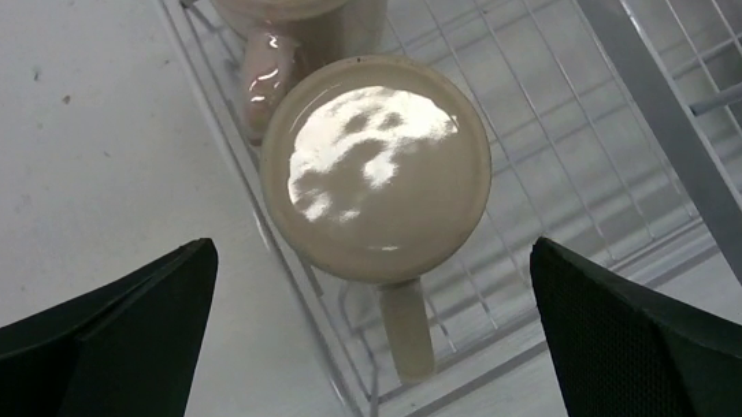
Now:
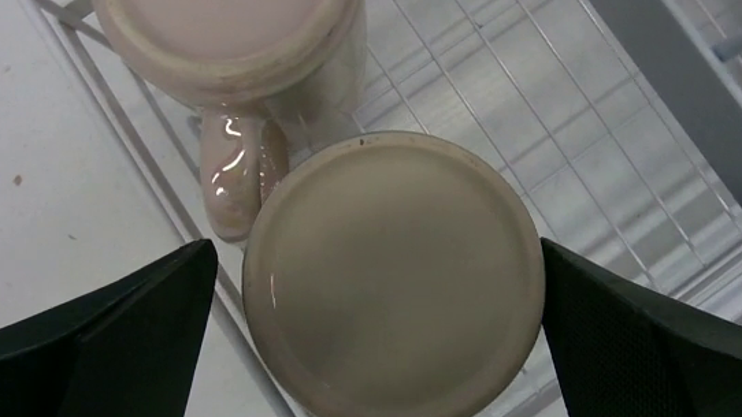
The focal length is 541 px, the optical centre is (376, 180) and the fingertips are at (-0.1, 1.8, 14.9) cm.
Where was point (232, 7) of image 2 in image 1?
out of view
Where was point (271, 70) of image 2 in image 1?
out of view
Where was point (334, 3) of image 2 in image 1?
out of view
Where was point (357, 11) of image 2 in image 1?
out of view
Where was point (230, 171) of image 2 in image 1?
[265, 81]
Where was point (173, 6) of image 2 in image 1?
out of view
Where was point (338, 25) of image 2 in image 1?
out of view
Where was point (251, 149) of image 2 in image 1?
[284, 67]
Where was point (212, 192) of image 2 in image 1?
[249, 99]
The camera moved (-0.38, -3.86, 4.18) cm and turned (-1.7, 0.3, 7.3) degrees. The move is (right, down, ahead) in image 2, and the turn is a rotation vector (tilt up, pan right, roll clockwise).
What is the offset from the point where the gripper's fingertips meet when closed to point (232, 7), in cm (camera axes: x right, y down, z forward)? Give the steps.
Match in image 1: out of view, so can't triangulate
Depth ≈ 15.5 cm
Right of the camera = (x - centre x) * depth / focal length = (232 - 376) * 15.5 / 541 = -4.1 cm
Down from the camera = (y - centre y) * depth / focal length = (7 - 180) * 15.5 / 541 = -5.0 cm
Offset = (right, down, depth) - fingertips = (-4.1, -5.0, 15.5) - (-0.1, 1.8, 14.9) = (-4.0, -6.8, 0.6) cm
Between the fingers? no
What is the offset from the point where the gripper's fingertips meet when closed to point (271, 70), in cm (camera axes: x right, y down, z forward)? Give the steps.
Match in image 1: out of view, so can't triangulate
Depth ≈ 15.6 cm
Right of the camera = (x - centre x) * depth / focal length = (271 - 376) * 15.6 / 541 = -3.0 cm
Down from the camera = (y - centre y) * depth / focal length = (70 - 180) * 15.6 / 541 = -3.2 cm
Offset = (right, down, depth) - fingertips = (-3.0, -3.2, 15.6) - (-0.1, 1.8, 14.9) = (-2.9, -5.0, 0.7) cm
Between the fingers? no
